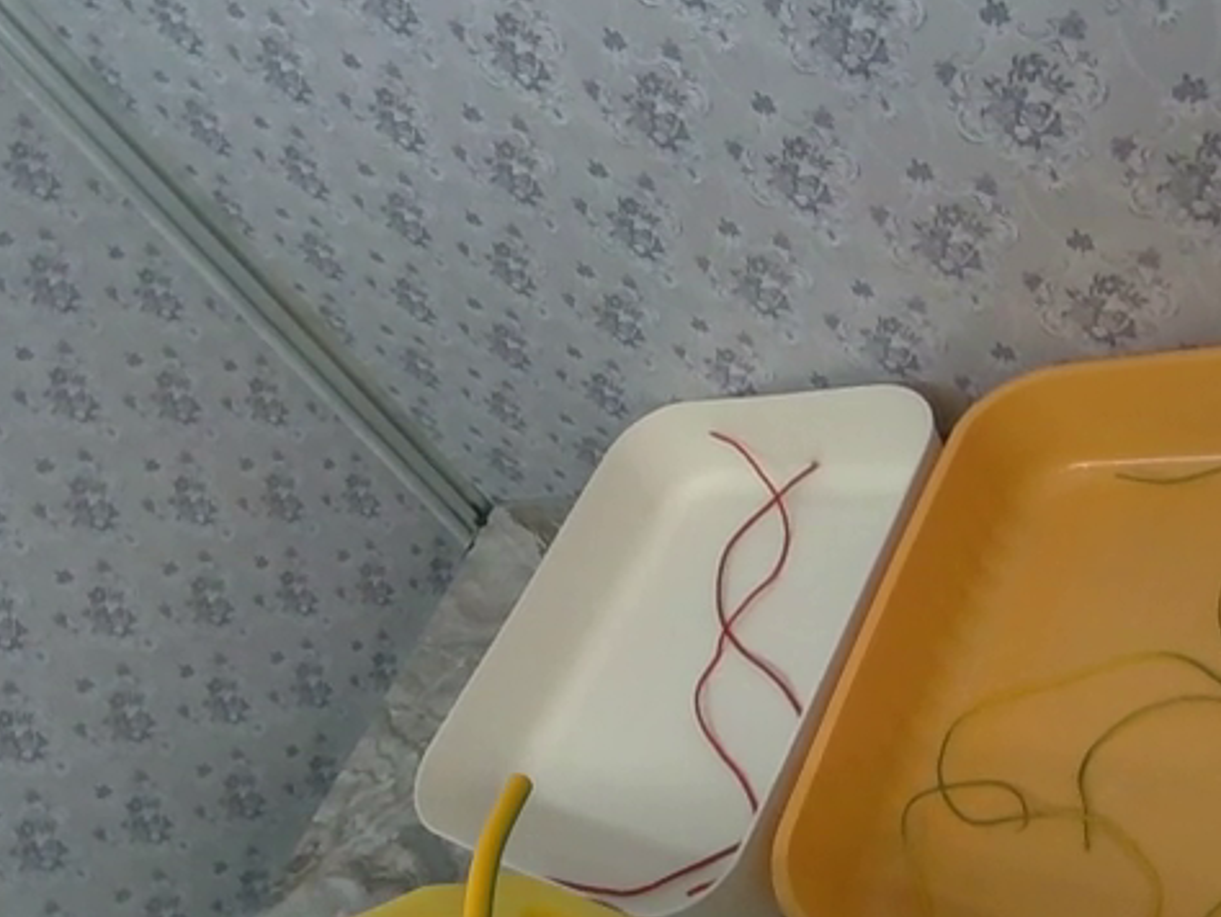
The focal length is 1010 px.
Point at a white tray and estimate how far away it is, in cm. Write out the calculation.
Pixel: (575, 701)
Edge pixels: (587, 881), (746, 399)
Span in pixels = sqrt((746 - 587)^2 + (881 - 399)^2) = 508 px
Actual span: about 34.6 cm
Distance = focal length * actual span / span in pixels = 1010 * 34.6 / 508 = 68.8 cm
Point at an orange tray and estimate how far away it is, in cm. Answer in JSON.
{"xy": [1044, 565], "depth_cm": 55.3}
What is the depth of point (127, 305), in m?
0.82
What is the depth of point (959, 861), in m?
0.48
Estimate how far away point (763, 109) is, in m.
0.53
